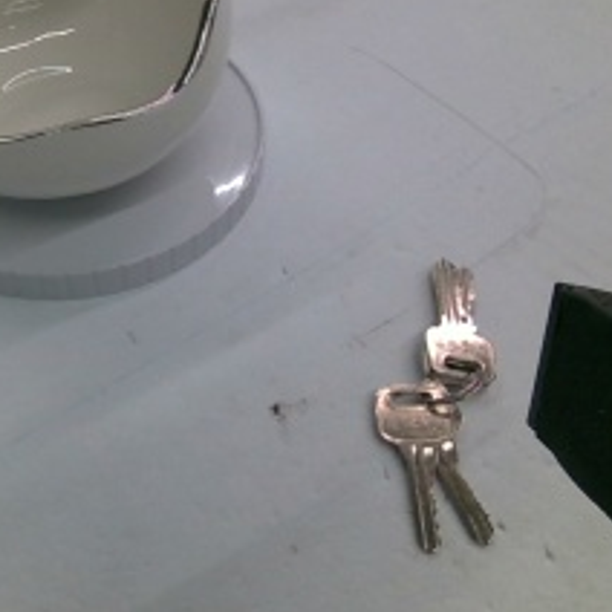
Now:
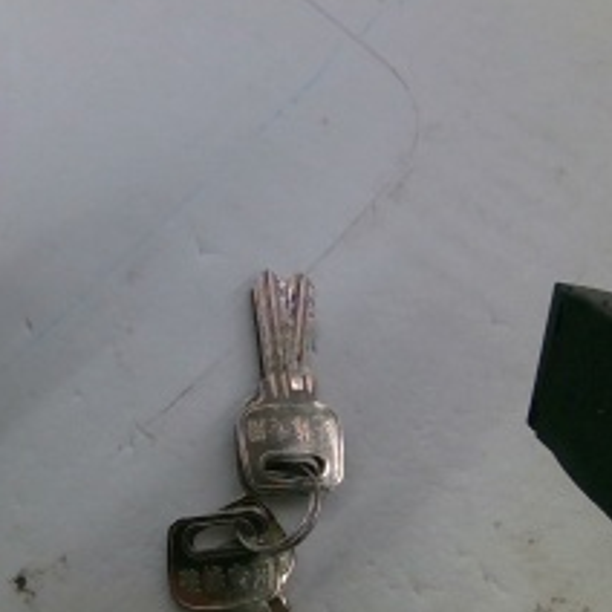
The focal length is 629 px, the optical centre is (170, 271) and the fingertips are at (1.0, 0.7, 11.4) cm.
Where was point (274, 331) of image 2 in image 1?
[447, 295]
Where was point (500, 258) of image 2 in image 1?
[606, 281]
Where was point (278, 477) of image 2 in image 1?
[452, 370]
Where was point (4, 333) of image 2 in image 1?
[267, 273]
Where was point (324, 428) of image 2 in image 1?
[483, 347]
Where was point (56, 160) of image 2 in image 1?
[303, 188]
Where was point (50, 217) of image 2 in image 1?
[299, 217]
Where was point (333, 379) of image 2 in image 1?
[487, 331]
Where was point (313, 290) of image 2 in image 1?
[473, 278]
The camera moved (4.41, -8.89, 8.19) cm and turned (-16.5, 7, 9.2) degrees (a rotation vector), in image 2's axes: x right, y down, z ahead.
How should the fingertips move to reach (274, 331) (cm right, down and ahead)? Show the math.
Match in image 1: (447, 295)
Lens distortion: small
With the camera's turn undone = (447, 295) rotated by (16.5, -7, -9.2) degrees = (354, 75)
Disparity in y = 75 − 331 = -256 px
Pixels from centre = 75 − 271 = -196 px
Depth = (focal length × move down − pixels from centre × move ahead) ÷ disparity = (629 × (-8.89) − (-196) × 8.19) ÷ (-256) = (-5591.81 − (-1605.24)) ÷ (-256) = -3986.57 ÷ (-256) = 15.6 cm
Right of the camera = (x − centre x) × depth ÷ focal length = (274 − 170) × 15.6 ÷ 629 = 2.6 cm
Down from the camera = (y − centre y) × depth ÷ focal length = (331 − 271) × 15.6 ÷ 629 = 1.5 cm
Offset = (right, down, depth) − fingertips = (2.6, 1.5, 15.6) − (1.0, 0.7, 11.4) = (1.6, 0.8, 4.2) cm
Between the fingers? no
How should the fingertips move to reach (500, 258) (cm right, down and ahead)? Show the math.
Match in image 1: (606, 281)
Lens distortion: small
With the camera's turn undone = (606, 281) rotated by (16.5, -7, -9.2) degrees = (501, 38)
Disparity in y = 38 − 258 = -220 px
Pixels from centre = 38 − 271 = -233 px
Depth = (focal length × move down − pixels from centre × move ahead) ÷ disparity = (629 × (-8.89) − (-233) × 8.19) ÷ (-220) = (-5591.81 − (-1908.27)) ÷ (-220) = -3683.54 ÷ (-220) = 16.7 cm
Right of the camera = (x − centre x) × depth ÷ focal length = (500 − 170) × 16.7 ÷ 629 = 8.8 cm
Down from the camera = (y − centre y) × depth ÷ focal length = (258 − 271) × 16.7 ÷ 629 = -0.3 cm
Offset = (right, down, depth) − fingertips = (8.8, -0.3, 16.7) − (1.0, 0.7, 11.4) = (7.8, -1.0, 5.3) cm
Between the fingers? no
